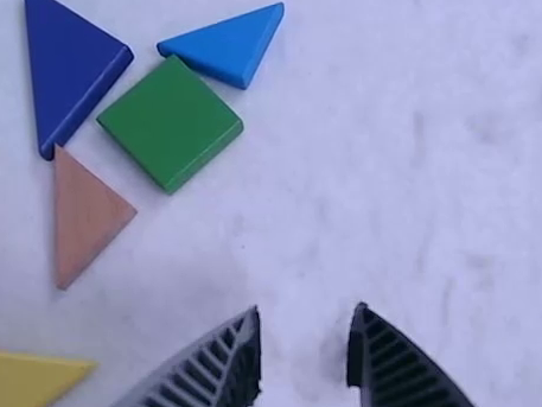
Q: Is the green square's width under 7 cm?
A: Yep.
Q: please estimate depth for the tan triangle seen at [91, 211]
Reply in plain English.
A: Around 17.9 cm.
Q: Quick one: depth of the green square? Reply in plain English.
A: Looks like 18.4 cm.
